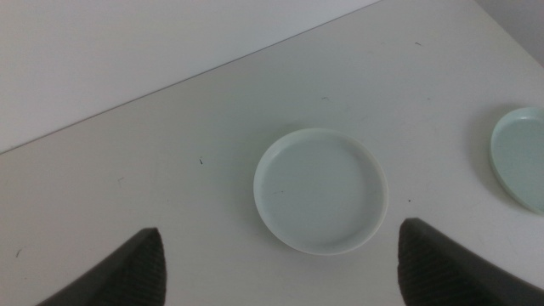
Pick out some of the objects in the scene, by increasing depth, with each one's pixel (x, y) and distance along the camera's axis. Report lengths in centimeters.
1. white plate: [320, 191], 56.9 cm
2. light green plate: [517, 150], 60.7 cm

